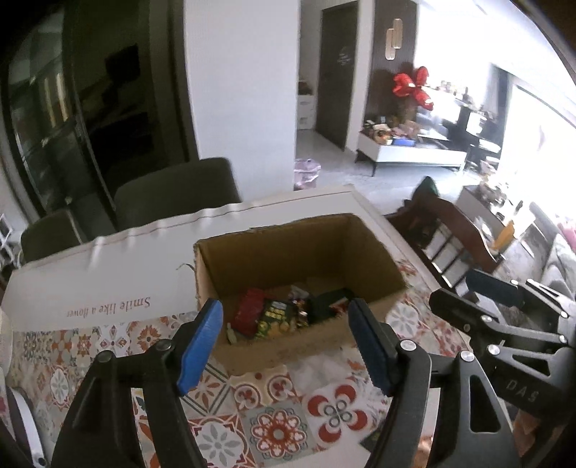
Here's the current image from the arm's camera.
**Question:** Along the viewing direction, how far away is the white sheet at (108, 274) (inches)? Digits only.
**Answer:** 15.9

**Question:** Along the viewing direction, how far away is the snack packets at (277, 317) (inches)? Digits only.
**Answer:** 12.4

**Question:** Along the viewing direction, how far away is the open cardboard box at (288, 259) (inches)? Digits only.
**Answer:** 13.5

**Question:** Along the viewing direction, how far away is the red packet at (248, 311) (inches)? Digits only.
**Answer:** 12.9

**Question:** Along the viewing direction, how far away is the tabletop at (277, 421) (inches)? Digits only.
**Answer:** 9.5

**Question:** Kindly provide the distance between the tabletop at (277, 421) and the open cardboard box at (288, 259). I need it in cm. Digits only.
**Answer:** 25.2

